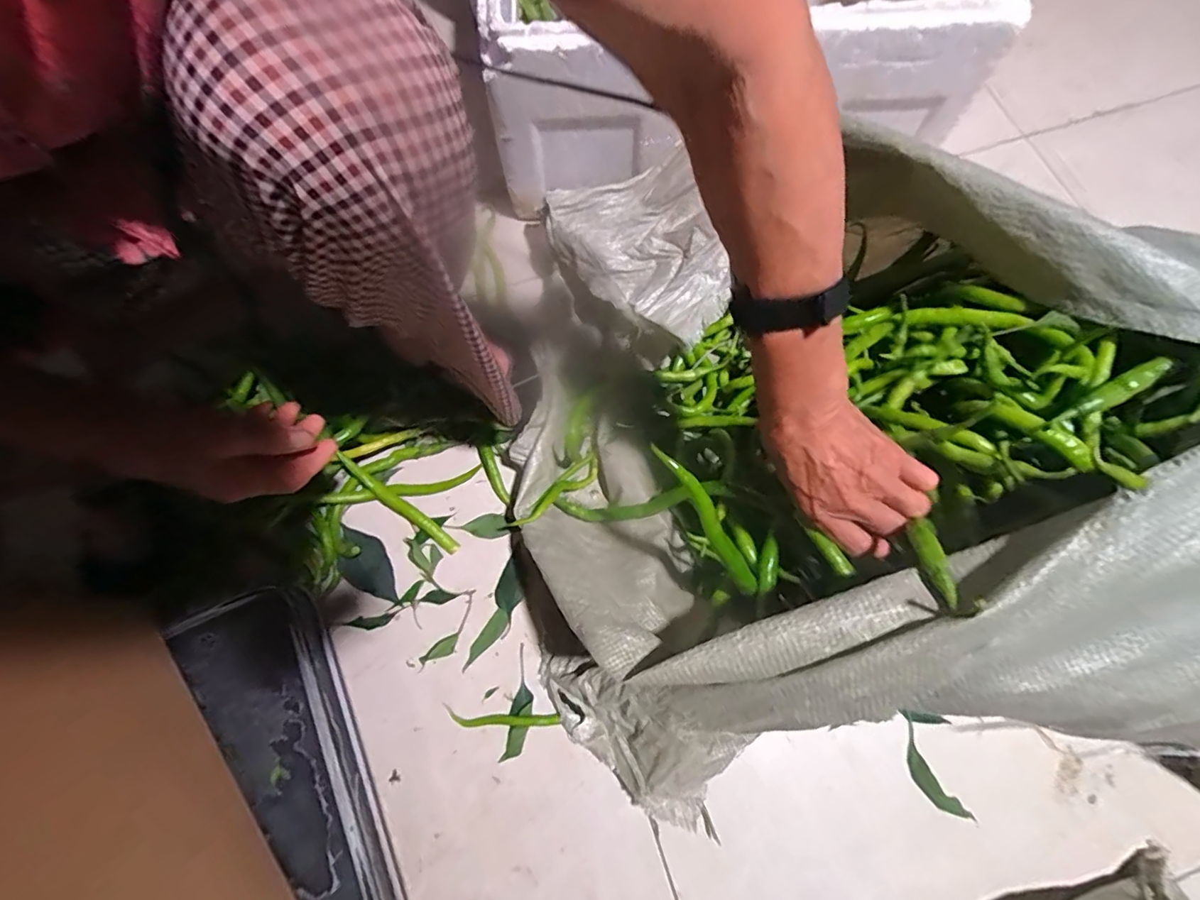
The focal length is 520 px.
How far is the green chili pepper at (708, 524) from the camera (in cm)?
38.6
